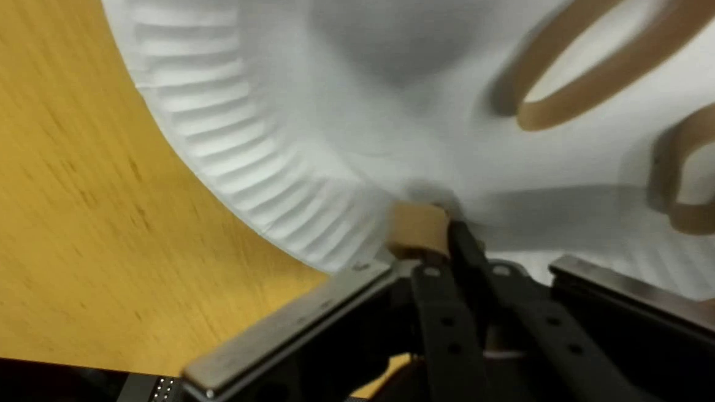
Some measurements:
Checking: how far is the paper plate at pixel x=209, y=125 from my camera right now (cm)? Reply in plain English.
The depth of the paper plate at pixel x=209, y=125 is 14.1 centimetres.

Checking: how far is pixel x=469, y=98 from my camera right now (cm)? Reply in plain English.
The depth of pixel x=469, y=98 is 13.3 centimetres.

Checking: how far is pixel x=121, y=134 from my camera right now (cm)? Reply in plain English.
The depth of pixel x=121, y=134 is 16.9 centimetres.

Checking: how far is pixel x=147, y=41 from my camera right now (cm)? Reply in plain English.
The depth of pixel x=147, y=41 is 11.9 centimetres.

